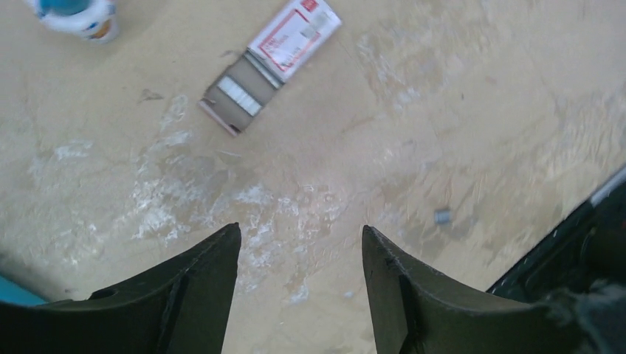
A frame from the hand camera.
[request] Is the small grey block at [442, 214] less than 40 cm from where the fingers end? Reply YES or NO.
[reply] YES.
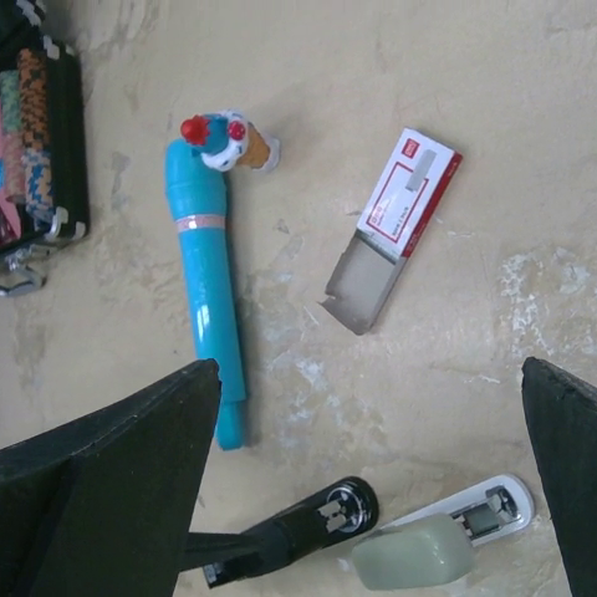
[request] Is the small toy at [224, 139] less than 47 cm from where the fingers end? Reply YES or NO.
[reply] YES.
